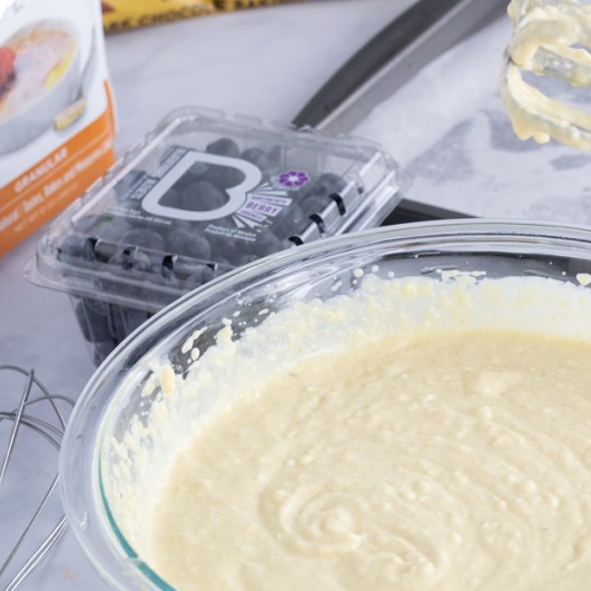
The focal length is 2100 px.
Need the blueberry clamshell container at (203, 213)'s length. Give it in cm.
Measured end to end, the blueberry clamshell container at (203, 213) is approximately 14.0 cm.

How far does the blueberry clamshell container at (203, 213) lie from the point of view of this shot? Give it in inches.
In this image, the depth of the blueberry clamshell container at (203, 213) is roughly 30.7 in.

